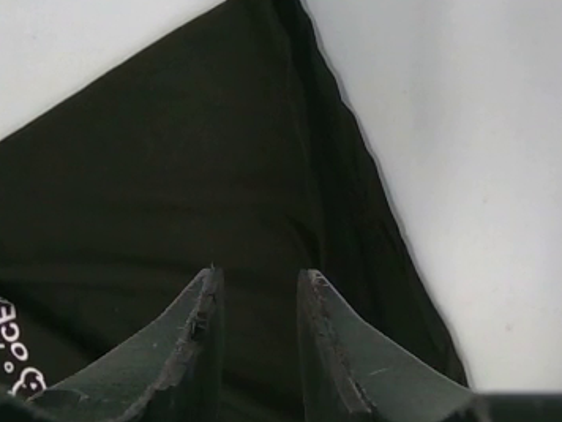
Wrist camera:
<question>Checking: how far is the surface at column 442, row 239 from my camera right now in cm?</question>
<answer>Approx. 29.2 cm.</answer>
<question>Can you tell if the surface at column 236, row 391 is more than 64 cm away from the camera? Yes or no?</question>
<answer>No.</answer>
<question>What is the direct line distance between the surface at column 455, row 43 and the surface at column 103, row 35 in cm?</question>
<answer>Approx. 18.7 cm.</answer>
<question>The surface at column 455, row 43 and the surface at column 56, row 141: how much farther off is the second one in cm?</question>
<answer>Approx. 7.5 cm.</answer>
<question>Need depth of the surface at column 267, row 351 from the camera. (Unit: cm)</question>
<answer>Approx. 32.2 cm.</answer>
<question>how far away is the surface at column 442, row 239 from the surface at column 41, row 286
(Unit: cm)</question>
<answer>Approx. 23.5 cm.</answer>
